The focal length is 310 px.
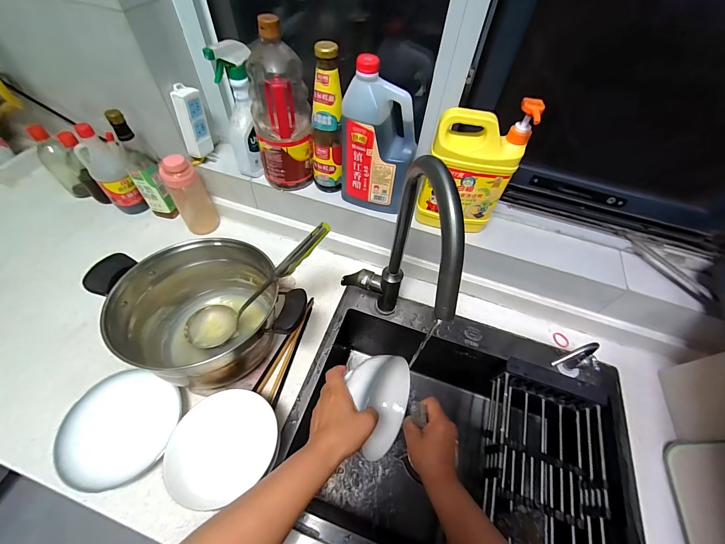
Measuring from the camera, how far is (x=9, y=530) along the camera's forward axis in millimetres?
947

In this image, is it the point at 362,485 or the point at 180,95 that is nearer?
the point at 180,95

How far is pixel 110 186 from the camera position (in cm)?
69.3

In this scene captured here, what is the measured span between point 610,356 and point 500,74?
1.901 feet

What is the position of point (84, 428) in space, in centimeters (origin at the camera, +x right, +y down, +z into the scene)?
(-42.3, 23.8, 46.7)

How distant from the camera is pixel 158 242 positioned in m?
0.75

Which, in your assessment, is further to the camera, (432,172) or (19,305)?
(19,305)

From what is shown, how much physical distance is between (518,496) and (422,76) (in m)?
0.82

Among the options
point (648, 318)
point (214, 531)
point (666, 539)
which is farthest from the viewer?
point (648, 318)

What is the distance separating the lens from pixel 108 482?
449mm

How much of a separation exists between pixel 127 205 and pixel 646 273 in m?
1.12

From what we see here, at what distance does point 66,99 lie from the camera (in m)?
0.72

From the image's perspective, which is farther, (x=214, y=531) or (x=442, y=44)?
(x=442, y=44)

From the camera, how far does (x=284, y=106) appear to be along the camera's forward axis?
0.53 m

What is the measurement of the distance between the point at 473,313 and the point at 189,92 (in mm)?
729

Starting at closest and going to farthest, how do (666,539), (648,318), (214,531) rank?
1. (214,531)
2. (666,539)
3. (648,318)

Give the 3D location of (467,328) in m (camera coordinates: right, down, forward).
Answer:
(0.222, 0.119, 0.646)

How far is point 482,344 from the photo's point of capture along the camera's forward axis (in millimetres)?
633

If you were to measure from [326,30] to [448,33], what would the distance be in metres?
0.27

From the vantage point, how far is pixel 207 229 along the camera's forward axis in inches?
29.89

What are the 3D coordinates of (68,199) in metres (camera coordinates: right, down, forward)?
(-0.745, -0.184, 0.778)

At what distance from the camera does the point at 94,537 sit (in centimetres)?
96.4

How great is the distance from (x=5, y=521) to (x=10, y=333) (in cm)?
86.7
